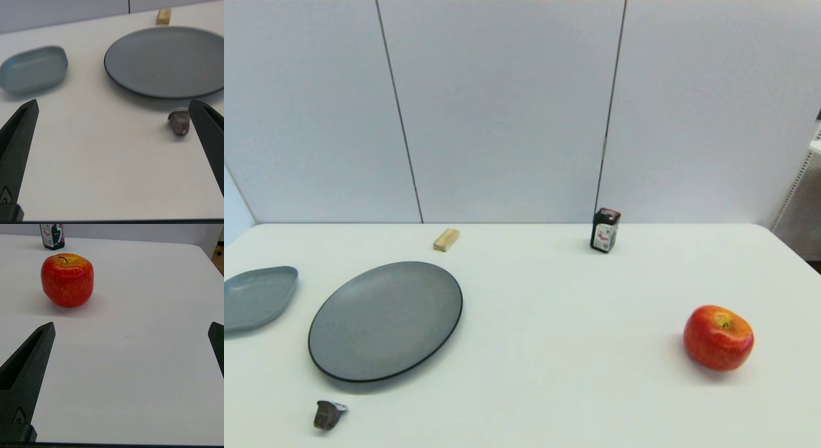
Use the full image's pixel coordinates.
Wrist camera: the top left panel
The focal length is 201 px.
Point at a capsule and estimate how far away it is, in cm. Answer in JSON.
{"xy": [179, 121], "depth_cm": 24.1}
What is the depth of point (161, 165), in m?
0.232
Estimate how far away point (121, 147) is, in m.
0.257
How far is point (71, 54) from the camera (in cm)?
43.8
